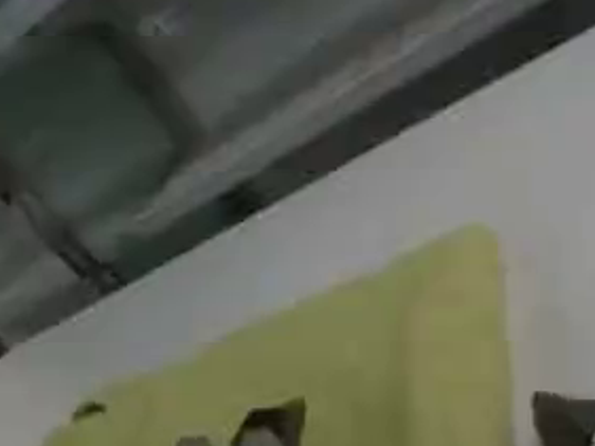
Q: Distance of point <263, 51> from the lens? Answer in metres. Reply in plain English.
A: Looking through the camera, point <263, 51> is about 1.436 metres away.
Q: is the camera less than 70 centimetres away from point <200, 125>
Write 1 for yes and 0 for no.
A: 0
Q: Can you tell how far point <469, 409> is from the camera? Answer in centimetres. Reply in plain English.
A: Point <469, 409> is at a depth of 23.9 centimetres.
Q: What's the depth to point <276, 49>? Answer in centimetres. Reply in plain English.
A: From the viewpoint of this photo, point <276, 49> is 142.6 centimetres away.
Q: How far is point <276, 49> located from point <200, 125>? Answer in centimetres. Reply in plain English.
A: The distance of point <276, 49> from point <200, 125> is about 24.4 centimetres.
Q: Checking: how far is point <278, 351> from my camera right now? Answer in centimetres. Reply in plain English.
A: Relative to the camera, point <278, 351> sits at a depth of 37.3 centimetres.
